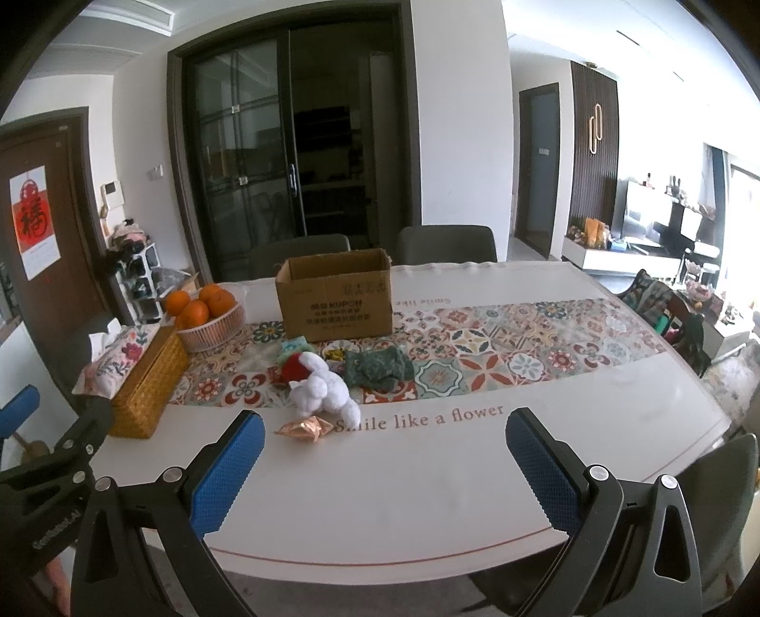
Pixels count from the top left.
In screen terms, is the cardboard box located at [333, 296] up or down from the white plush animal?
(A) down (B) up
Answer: B
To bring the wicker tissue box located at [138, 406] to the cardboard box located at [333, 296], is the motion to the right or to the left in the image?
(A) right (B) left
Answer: A
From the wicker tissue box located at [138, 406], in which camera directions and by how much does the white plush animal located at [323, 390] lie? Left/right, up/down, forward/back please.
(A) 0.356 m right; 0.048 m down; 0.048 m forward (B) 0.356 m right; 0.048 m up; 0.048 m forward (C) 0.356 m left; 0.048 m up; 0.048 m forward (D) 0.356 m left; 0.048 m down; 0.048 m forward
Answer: B
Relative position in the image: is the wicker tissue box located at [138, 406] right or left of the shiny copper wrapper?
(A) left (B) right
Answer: A
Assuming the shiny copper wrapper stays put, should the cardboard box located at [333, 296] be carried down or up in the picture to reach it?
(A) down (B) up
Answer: A
